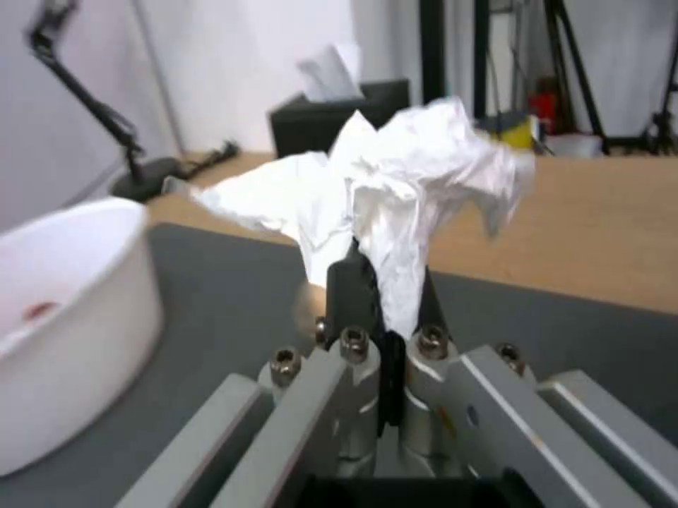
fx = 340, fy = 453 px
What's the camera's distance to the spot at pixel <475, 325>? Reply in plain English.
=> The photo places the spot at pixel <475, 325> at a depth of 0.300 m.
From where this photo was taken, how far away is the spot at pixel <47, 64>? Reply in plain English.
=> The z-distance from the camera to the spot at pixel <47, 64> is 0.664 m.
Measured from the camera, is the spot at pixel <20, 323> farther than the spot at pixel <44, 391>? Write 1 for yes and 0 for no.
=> 1
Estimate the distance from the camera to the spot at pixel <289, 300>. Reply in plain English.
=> In camera coordinates, the spot at pixel <289, 300> has a depth of 0.376 m.
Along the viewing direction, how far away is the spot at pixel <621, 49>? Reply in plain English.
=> Looking through the camera, the spot at pixel <621, 49> is about 2.064 m away.
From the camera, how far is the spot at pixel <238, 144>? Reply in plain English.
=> The scene depth at the spot at pixel <238, 144> is 0.816 m.
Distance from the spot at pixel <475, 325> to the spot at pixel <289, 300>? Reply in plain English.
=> The estimated distance from the spot at pixel <475, 325> to the spot at pixel <289, 300> is 0.189 m.
